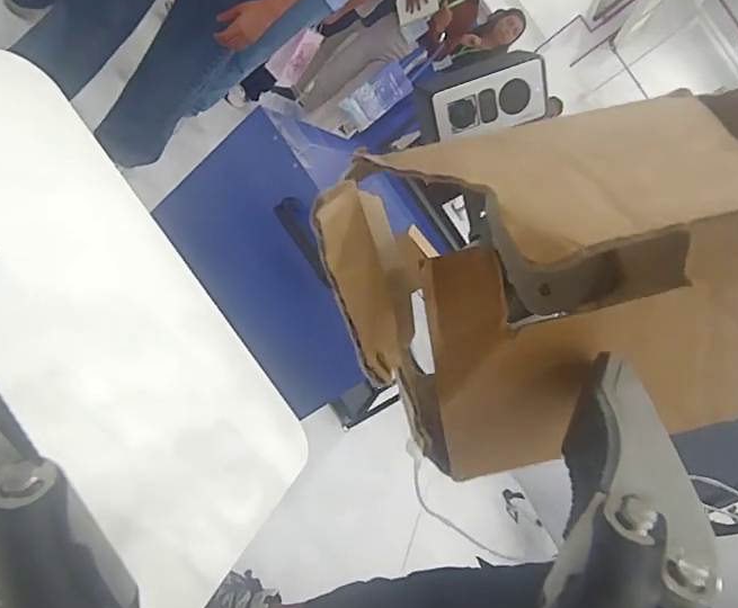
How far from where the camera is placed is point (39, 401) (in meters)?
0.39

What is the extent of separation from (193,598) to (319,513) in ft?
4.49

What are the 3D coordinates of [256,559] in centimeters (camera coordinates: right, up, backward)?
(-29.8, -67.8, -137.5)

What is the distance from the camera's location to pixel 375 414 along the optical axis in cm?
244.5

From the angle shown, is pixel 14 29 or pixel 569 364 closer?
pixel 569 364

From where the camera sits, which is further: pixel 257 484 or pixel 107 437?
pixel 257 484

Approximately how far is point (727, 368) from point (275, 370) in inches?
28.19

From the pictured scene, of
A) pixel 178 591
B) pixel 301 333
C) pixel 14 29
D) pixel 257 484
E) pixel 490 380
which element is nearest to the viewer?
pixel 490 380

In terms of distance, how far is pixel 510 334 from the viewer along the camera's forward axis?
0.13 metres

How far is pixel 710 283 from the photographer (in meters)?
0.12

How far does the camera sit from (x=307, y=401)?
2.651ft

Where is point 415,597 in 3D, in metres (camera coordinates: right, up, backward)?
(0.081, -0.507, -0.906)

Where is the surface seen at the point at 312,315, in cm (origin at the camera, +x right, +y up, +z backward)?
(-8.1, -1.7, -77.2)

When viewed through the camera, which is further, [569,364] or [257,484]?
[257,484]

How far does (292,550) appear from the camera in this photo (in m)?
1.50

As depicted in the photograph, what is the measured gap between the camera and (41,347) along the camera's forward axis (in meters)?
0.42

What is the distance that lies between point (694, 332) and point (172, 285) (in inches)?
22.43

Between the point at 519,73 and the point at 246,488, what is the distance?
0.43 metres

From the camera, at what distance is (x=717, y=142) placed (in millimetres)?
108

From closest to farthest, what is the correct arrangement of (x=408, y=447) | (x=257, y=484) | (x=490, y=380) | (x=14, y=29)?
(x=490, y=380) → (x=257, y=484) → (x=14, y=29) → (x=408, y=447)

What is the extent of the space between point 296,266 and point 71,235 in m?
0.31

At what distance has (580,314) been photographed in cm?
12.8
